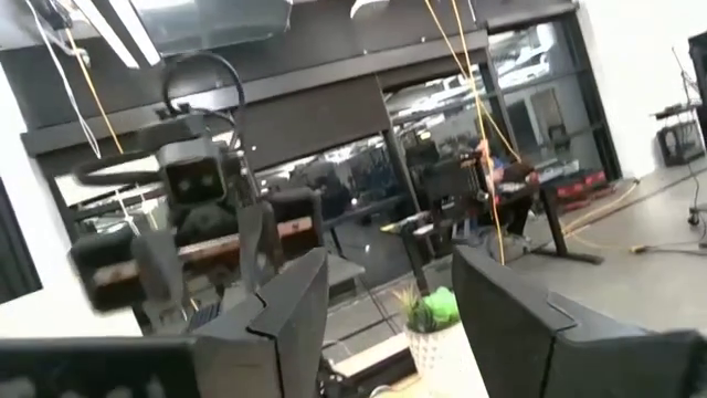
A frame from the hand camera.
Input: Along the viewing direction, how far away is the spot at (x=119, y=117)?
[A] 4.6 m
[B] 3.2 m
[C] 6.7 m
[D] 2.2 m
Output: B
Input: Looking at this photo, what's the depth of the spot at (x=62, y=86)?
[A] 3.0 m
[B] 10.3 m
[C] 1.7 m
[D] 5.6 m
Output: A
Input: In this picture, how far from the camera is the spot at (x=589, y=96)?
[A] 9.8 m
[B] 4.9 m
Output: B
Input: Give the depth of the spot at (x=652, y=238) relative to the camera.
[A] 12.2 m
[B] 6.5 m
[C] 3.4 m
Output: C
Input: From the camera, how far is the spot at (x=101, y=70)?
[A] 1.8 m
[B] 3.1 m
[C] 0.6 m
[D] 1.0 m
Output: B
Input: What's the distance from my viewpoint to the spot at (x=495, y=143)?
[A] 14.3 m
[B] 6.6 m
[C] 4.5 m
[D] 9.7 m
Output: C
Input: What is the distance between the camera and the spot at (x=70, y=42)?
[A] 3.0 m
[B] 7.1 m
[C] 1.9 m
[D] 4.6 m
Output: A
